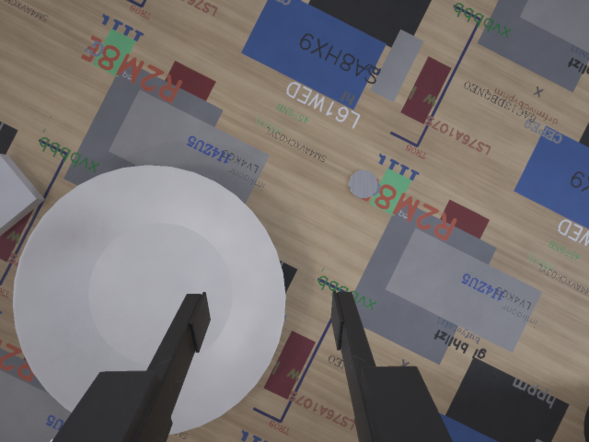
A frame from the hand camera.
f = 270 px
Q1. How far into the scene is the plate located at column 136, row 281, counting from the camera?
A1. 8.9 inches

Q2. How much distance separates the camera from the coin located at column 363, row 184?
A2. 9.1 inches

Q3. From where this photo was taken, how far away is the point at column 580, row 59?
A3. 9.3 inches

